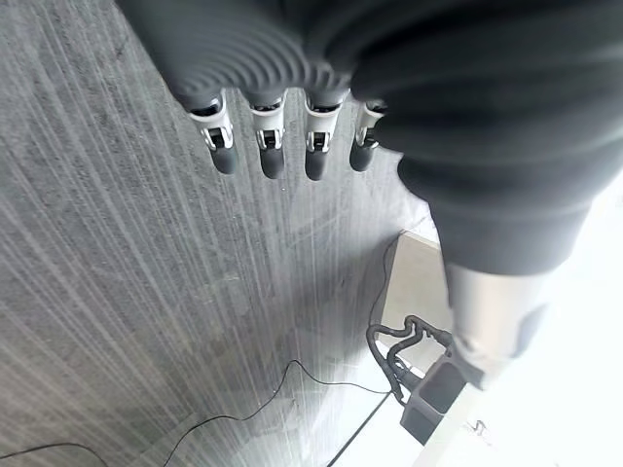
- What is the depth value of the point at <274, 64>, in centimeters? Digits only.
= 7.3
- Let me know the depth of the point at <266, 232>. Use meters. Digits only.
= 1.019
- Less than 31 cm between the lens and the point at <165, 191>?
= No.
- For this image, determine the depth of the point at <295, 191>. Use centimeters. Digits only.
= 103.0
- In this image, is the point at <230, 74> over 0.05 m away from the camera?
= Yes.
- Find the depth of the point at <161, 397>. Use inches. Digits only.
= 39.4
